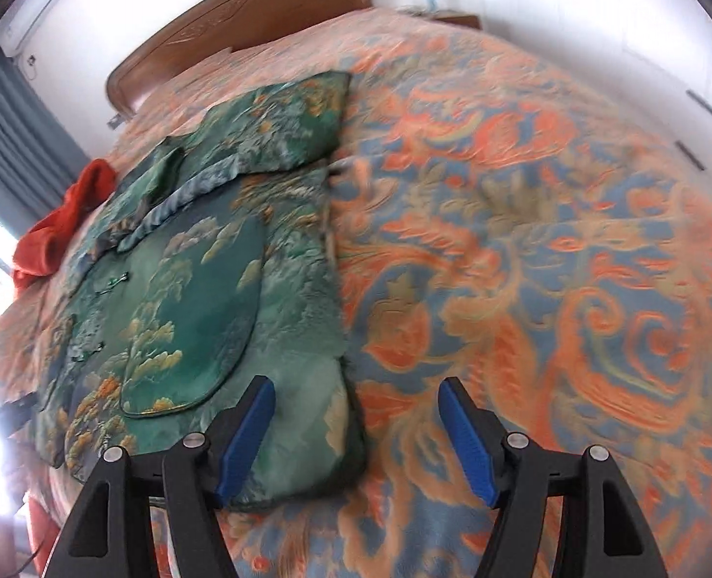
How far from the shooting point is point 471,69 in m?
0.265

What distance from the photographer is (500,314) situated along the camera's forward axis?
0.409ft

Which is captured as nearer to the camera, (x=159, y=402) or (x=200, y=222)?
(x=159, y=402)

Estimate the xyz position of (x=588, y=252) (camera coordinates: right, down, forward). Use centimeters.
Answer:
(11.9, -2.0, 11.9)

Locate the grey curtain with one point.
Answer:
(14, 147)

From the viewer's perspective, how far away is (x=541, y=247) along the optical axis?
133mm

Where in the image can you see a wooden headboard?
(244, 25)

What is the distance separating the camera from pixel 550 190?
0.486ft

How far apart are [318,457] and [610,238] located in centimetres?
17.5

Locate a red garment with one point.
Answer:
(63, 225)

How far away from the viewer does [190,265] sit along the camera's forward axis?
0.202m

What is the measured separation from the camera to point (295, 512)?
0.341ft

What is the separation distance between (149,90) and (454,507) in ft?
7.288

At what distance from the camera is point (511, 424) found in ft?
0.320

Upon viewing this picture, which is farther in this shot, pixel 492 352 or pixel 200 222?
pixel 200 222

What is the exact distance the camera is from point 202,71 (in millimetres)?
1084

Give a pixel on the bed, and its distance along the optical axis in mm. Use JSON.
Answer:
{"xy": [532, 235], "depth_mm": 139}

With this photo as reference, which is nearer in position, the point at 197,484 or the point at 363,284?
the point at 197,484

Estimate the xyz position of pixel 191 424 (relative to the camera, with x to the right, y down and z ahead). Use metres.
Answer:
(-0.084, 0.069, 0.126)

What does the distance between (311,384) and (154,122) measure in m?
1.561

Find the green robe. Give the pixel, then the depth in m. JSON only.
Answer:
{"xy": [200, 299], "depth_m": 0.176}

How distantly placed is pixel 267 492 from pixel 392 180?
7.79 inches
